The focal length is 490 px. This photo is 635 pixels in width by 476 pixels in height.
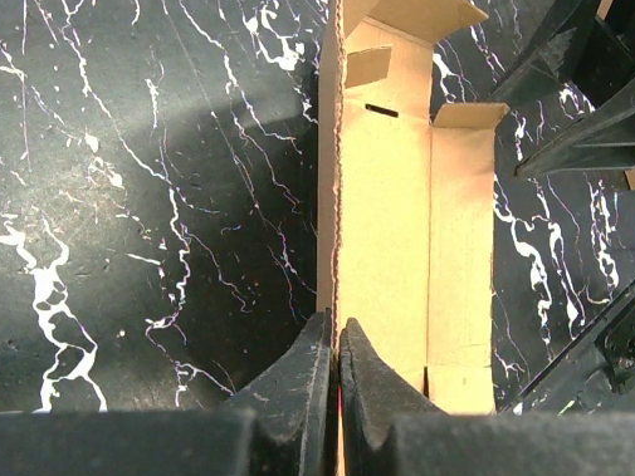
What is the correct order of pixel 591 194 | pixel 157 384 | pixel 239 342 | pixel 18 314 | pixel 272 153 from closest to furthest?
pixel 18 314 → pixel 157 384 → pixel 239 342 → pixel 272 153 → pixel 591 194

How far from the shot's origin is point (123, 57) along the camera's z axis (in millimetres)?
277

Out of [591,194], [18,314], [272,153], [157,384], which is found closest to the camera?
[18,314]

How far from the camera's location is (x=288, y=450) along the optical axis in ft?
0.139

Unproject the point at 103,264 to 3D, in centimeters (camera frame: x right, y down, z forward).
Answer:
(-11.2, 1.4, 26.3)

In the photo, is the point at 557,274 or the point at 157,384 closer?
the point at 157,384

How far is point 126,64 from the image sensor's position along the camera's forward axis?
27.7cm

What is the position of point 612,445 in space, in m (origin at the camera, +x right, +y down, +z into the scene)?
(0.019, 0.013, 0.030)

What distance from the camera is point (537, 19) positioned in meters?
0.457

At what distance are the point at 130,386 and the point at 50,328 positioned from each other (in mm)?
49

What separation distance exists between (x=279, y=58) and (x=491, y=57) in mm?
202

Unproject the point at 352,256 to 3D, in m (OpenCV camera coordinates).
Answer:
(0.022, 0.012, 0.310)

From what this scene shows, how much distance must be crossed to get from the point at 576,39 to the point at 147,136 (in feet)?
0.901

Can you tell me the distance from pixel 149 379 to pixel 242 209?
110 mm

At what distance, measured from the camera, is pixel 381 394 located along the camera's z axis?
0.272ft

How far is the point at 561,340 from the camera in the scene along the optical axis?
438 mm

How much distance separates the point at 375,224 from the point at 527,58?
146 mm

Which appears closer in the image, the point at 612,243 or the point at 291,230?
the point at 291,230

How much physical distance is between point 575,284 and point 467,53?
236mm

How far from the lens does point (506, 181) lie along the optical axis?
16.46 inches

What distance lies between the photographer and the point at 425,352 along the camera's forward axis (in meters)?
0.335

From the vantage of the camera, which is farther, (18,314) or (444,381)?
(444,381)

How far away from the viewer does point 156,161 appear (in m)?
0.280
